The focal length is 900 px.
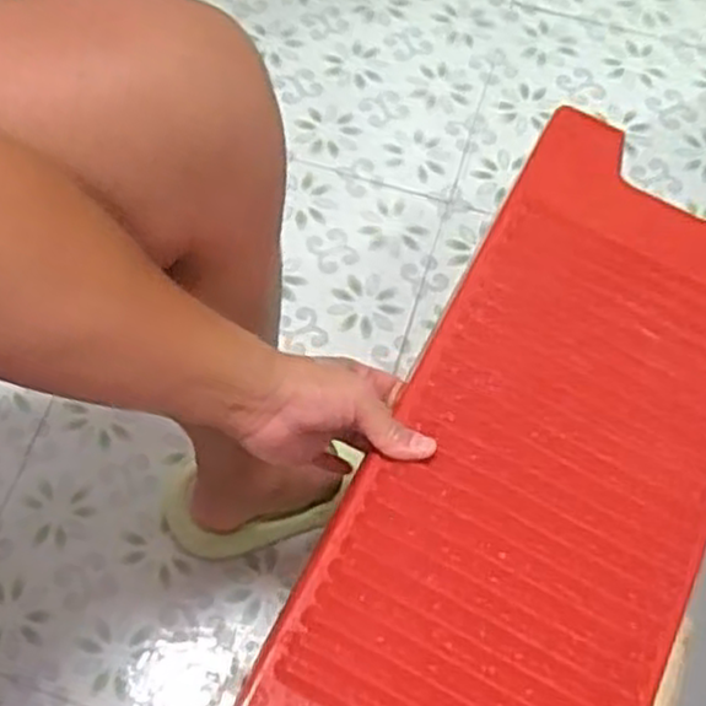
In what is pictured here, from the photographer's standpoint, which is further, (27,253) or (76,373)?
(76,373)

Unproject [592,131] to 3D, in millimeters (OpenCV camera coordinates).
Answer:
(171, -157, 701)

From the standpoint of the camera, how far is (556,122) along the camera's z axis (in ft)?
2.34

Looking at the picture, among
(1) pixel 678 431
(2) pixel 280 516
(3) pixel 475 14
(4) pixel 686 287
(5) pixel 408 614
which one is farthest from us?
(3) pixel 475 14

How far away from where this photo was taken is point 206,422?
474mm

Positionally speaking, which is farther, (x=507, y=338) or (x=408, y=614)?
(x=507, y=338)

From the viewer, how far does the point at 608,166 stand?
26.61 inches

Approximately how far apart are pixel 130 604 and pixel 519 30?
799 millimetres

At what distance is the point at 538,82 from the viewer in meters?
1.08

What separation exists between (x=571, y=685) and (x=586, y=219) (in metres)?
0.31

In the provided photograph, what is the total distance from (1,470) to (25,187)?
0.53 m

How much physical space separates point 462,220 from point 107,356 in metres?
0.63

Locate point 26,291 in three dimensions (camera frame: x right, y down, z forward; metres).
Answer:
(-0.134, -0.025, 0.360)

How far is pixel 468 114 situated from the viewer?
3.472ft

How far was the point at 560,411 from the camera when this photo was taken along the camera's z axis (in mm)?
558

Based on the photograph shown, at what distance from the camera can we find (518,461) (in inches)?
21.23

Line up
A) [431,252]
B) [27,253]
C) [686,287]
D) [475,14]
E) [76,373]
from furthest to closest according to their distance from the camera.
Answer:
[475,14]
[431,252]
[686,287]
[76,373]
[27,253]

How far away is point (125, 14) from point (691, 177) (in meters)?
0.80

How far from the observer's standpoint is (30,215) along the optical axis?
353 mm

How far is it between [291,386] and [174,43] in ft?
0.61

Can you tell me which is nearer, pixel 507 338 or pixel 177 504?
pixel 507 338

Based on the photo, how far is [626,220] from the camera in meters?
0.65

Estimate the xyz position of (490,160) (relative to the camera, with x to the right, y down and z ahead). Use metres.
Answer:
(0.144, -0.204, 1.023)
